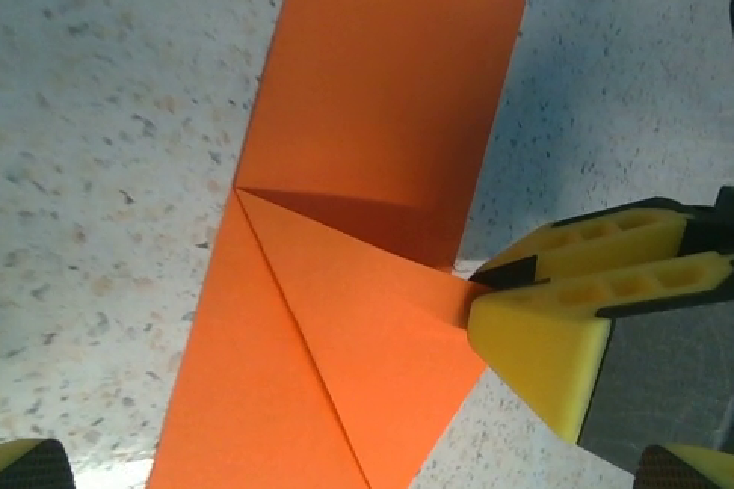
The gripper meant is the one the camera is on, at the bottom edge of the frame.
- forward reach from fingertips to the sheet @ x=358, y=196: 4 inches
